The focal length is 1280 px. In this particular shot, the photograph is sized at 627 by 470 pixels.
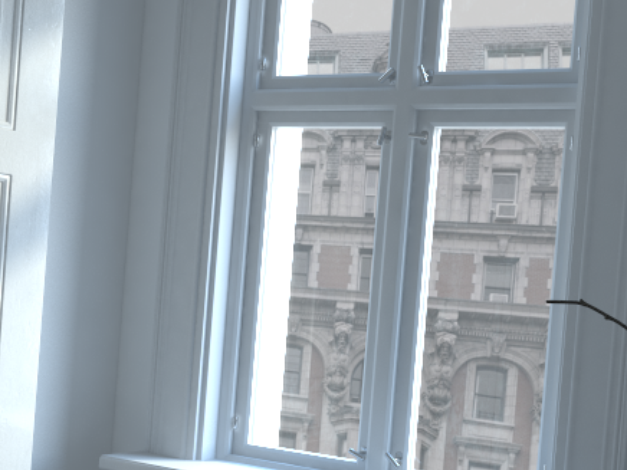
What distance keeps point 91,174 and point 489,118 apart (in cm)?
118

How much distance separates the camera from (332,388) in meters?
3.48

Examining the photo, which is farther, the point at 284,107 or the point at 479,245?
the point at 284,107

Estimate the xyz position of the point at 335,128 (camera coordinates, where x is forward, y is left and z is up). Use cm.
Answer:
(354, -6, 29)

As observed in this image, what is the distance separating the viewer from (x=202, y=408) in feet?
11.7

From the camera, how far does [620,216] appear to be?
2922 mm

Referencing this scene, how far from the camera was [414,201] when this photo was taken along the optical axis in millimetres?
3357

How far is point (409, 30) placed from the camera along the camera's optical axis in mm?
3375

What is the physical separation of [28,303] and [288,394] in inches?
30.3

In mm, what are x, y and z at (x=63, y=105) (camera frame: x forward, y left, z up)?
(3590, 695, 359)

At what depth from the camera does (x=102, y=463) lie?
3.51 metres

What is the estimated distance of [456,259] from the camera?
330cm

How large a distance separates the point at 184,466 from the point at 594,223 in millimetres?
1290

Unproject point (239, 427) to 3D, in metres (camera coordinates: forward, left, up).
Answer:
(3.62, 0.21, -0.55)

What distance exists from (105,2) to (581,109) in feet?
4.78

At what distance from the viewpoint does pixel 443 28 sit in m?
3.37

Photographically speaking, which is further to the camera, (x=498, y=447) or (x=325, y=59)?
(x=325, y=59)

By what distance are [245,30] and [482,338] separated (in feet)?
3.68

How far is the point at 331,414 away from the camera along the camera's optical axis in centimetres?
348

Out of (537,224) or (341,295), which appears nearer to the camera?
(537,224)

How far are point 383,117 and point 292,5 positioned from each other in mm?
470
